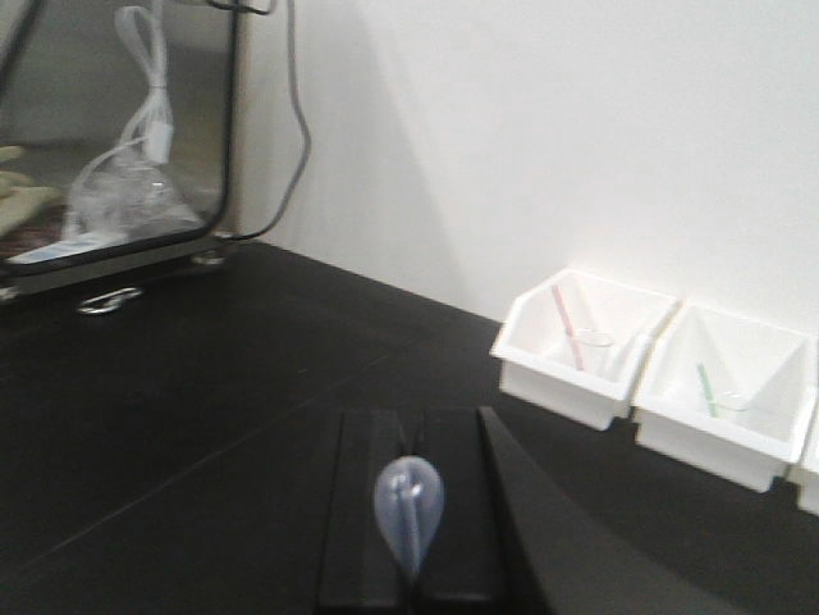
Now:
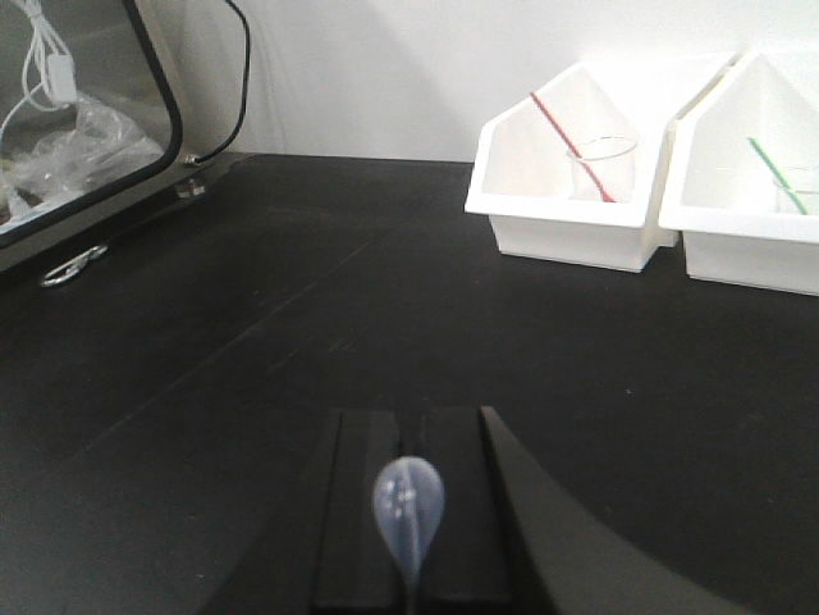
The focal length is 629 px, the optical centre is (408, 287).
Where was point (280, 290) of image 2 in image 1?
[322, 373]
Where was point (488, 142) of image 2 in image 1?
[518, 310]
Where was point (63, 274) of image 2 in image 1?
[100, 306]
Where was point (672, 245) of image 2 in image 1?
[625, 417]
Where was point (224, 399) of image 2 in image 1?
[302, 452]
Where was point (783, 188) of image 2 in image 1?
[706, 399]
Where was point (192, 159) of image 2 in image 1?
[225, 236]
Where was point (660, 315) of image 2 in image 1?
[623, 464]
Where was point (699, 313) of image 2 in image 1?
[647, 469]
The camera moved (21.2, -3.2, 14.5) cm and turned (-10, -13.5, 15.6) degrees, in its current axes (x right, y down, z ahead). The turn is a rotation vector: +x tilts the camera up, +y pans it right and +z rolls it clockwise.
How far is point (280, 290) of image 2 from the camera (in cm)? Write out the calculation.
Same point in image 1: (322, 373)
Lens distortion: small
Without the rotation = (322, 373) rotated by (10, 13.5, -15.6) degrees = (481, 263)
Disparity in x = 481 - 280 = 201 px
Pixels from centre = 481 - 408 = 73 px
Depth = (focal length * move right - pixels from centre * move ahead) / disparity = (629 * 21.2 - 73 * 14.5) / 201 = (13334.8 - 1058.5) / 201 = 12276.3 / 201 = 61.1 cm
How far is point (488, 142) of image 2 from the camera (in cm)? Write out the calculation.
Same point in image 1: (518, 310)
Lens distortion: small
Without the rotation = (518, 310) rotated by (10, 13.5, -15.6) degrees = (668, 143)
Disparity in x = 668 - 488 = 180 px
Pixels from centre = 668 - 408 = 260 px
Depth = (focal length * move right - pixels from centre * move ahead) / disparity = (629 * 21.2 - 260 * 14.5) / 180 = (13334.8 - 3770) / 180 = 9564.8 / 180 = 53.1 cm
